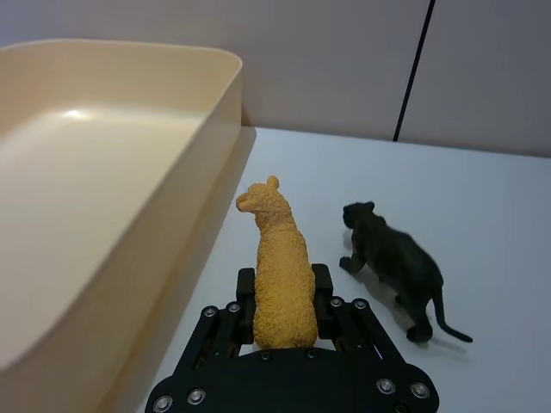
[request] Of the yellow woolly-textured llama toy @ (276, 259) and the white table @ (482, 215), which sits deeper in the scene?
[reply] the white table
[request] what is distance of the spot at (111, 191) to the camera
[reply] 31.2cm
[request] Work out how far the spot at (215, 330) is from the camera's viewpoint.
[reply] 14.2cm
[request] Can you tell me whether the spot at (370, 91) or the spot at (228, 136) is closer to the camera?
[reply] the spot at (228, 136)
[request] Which is closer to where the photo was taken from, the spot at (66, 212) or the spot at (188, 70)?
[reply] the spot at (66, 212)
[request] Can you estimate how far the white table @ (482, 215) is from the yellow woolly-textured llama toy @ (276, 259)?
[reply] 22.5cm
[request] What depth does the camera see the spot at (305, 296) at?
[reply] 15.2cm
